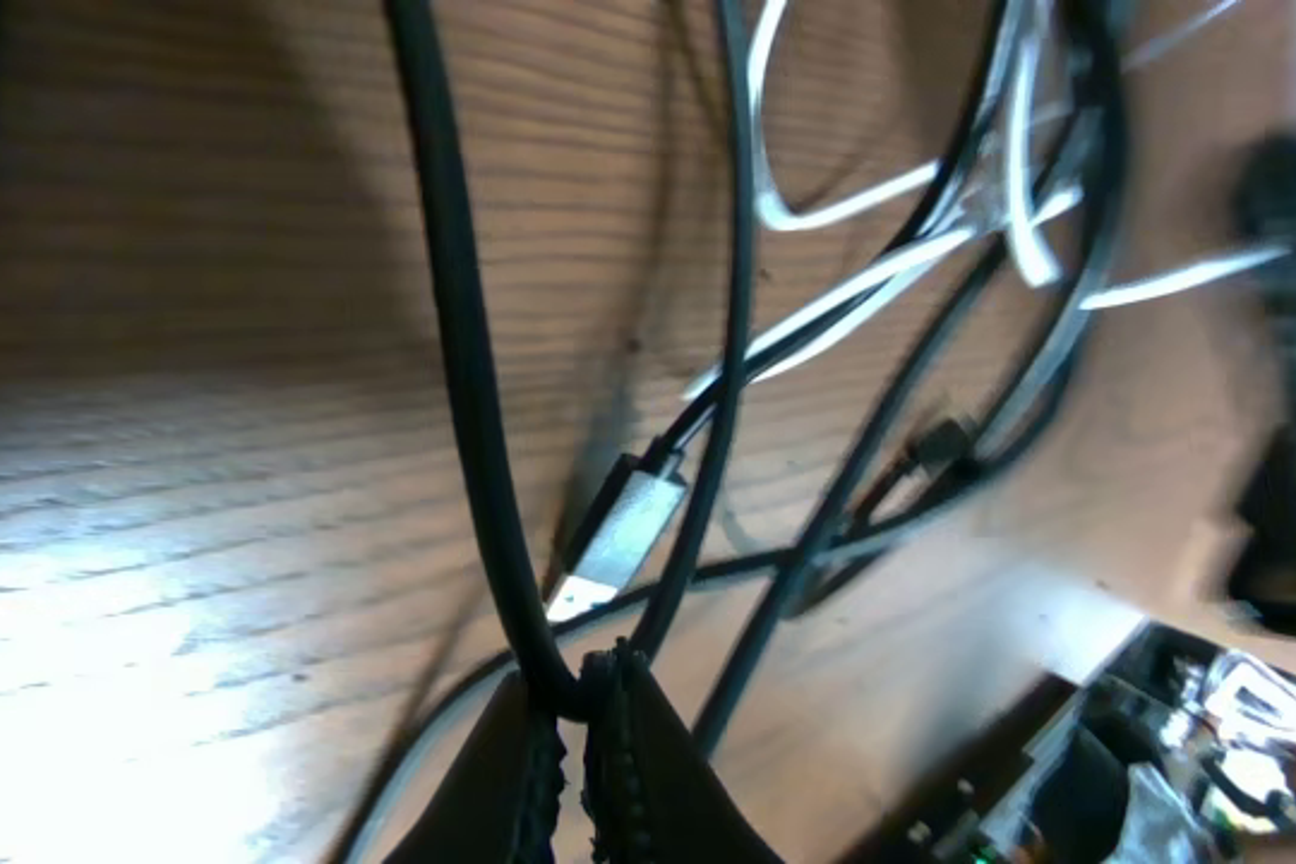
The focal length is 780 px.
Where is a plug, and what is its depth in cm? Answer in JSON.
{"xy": [639, 495], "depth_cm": 16.8}
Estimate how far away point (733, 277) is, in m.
0.17
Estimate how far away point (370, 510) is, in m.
0.13
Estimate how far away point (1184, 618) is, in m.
0.78
